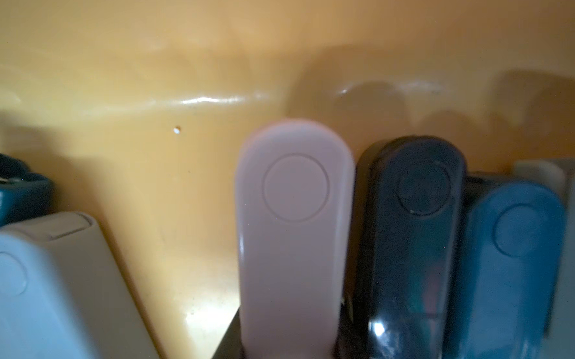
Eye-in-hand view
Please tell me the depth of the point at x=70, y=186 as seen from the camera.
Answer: Close to 4 inches.
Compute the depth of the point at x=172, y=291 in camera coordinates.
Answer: I'd estimate 4 inches.
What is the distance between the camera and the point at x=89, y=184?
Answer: 4 inches.
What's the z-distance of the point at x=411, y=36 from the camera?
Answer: It's roughly 3 inches from the lens.
